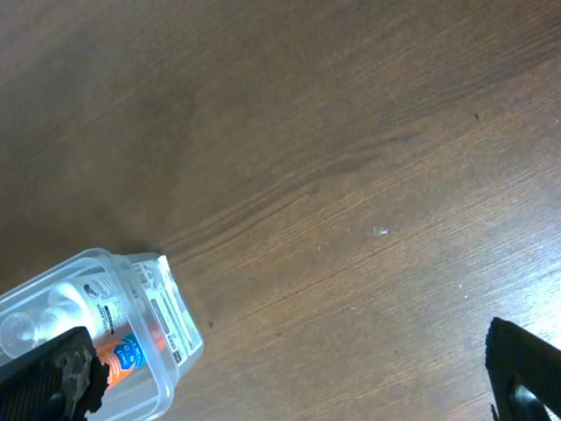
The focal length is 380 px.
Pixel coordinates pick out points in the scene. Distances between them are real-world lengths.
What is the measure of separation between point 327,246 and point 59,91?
12.69 inches

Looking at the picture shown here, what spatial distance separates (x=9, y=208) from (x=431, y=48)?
1.491ft

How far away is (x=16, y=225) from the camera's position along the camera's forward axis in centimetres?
40.4

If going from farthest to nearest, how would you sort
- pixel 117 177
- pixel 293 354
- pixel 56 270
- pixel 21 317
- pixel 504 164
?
pixel 117 177 > pixel 293 354 > pixel 504 164 > pixel 56 270 > pixel 21 317

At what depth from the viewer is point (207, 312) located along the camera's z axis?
1.194 feet

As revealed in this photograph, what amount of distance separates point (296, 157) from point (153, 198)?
0.147m

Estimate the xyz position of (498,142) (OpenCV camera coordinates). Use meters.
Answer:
(0.182, -0.057, 0.316)

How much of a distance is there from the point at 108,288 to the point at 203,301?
96 mm

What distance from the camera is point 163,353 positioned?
0.281 m

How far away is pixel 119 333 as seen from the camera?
293mm

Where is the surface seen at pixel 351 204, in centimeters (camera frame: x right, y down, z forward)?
(6.3, -0.6, 33.8)

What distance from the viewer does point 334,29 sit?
34.1 cm

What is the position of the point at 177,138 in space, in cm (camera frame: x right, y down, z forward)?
(-10.1, -7.0, 36.9)

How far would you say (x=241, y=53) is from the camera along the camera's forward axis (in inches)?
14.04

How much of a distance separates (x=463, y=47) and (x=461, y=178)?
11.1 cm

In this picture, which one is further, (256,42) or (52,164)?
(52,164)

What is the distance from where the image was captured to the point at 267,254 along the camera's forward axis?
0.353 metres

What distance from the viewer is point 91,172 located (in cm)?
38.7

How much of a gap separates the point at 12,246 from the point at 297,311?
0.318 metres

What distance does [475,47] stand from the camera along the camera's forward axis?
1.047 ft

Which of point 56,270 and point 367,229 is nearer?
point 56,270

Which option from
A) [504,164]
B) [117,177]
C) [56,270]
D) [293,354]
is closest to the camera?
[56,270]

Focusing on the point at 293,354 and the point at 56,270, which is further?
the point at 293,354
